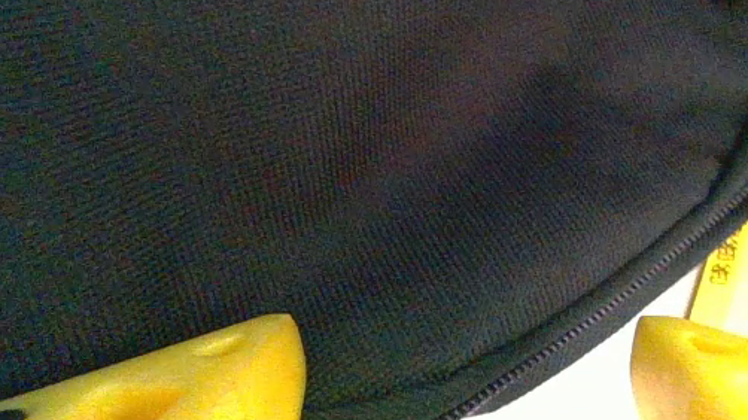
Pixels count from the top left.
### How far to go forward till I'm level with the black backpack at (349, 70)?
~1.6 in.

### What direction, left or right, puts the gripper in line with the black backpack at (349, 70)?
Left.

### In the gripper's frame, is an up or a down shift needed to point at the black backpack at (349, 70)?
Up.

